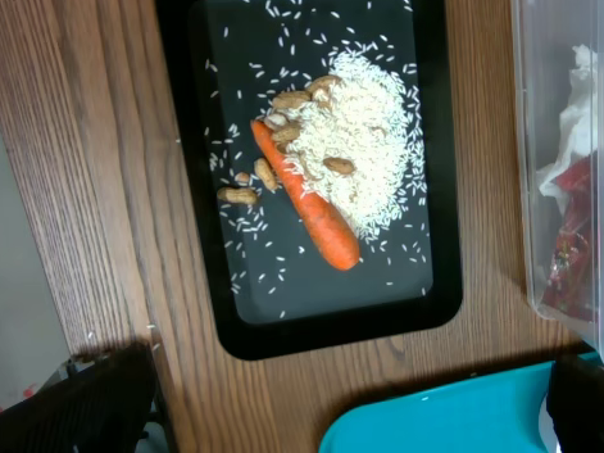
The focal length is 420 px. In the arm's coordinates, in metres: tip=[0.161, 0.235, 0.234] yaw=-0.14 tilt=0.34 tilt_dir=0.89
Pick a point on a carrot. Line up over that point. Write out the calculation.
Carrot: pixel (332, 236)
Spot straight below the gripper: (296, 217)
Gap right in the picture: about 0.026 m
Gap up in the picture: about -0.012 m
Picture right, in the arm's axes = (cos(yaw), sin(yaw)) = (cos(-0.14), sin(-0.14)) = (0.990, -0.140)
Picture up, in the arm's axes = (-sin(yaw), cos(yaw)) = (0.140, 0.990)
Move = gap right * picture right + gap up * picture up = 0.026 * (0.990, -0.140) + (-0.012) * (0.140, 0.990) = (0.024, -0.016) m
Goal = tip + move = (0.161, 0.235) + (0.024, -0.016) = (0.185, 0.219) m
Distance to move = sqrt(0.024^2 + (-0.016)^2) = 0.029 m
Lined up before the move (within 0.02 m)? 0.029 >= 0.02, so no
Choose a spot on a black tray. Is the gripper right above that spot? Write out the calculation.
Black tray: pixel (330, 307)
Spot straight below the gripper: (296, 217)
Gap right in the picture: about 0.027 m
Gap up in the picture: about -0.076 m
Picture right, in the arm's axes = (cos(yaw), sin(yaw)) = (cos(-0.14), sin(-0.14)) = (0.990, -0.140)
Picture up, in the arm's axes = (-sin(yaw), cos(yaw)) = (0.140, 0.990)
Move = gap right * picture right + gap up * picture up = 0.027 * (0.990, -0.140) + (-0.076) * (0.140, 0.990) = (0.016, -0.079) m
Goal = tip + move = (0.161, 0.235) + (0.016, -0.079) = (0.177, 0.156) m
Distance to move = sqrt(0.016^2 + (-0.079)^2) = 0.081 m
Lined up (within 0.02 m)? 0.081 >= 0.02, so no
